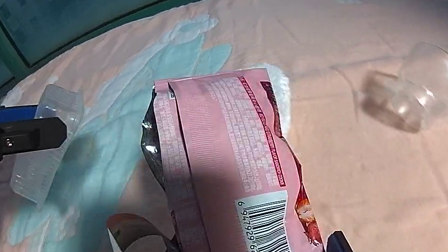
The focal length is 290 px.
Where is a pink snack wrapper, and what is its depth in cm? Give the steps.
Position in the image: (229, 189)
Endpoints: (171, 215), (303, 184)
Apparent size = √((303 − 171)² + (215 − 184)²) = 136 px
True size ≈ 5.2 cm
Distance from the camera = focal length × true size ÷ apparent size = 290 × 5.2 ÷ 136 = 11.1 cm
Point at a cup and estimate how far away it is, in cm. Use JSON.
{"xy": [416, 95], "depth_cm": 19.1}
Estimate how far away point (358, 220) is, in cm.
17.7
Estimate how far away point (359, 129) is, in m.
0.222
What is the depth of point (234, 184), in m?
0.104
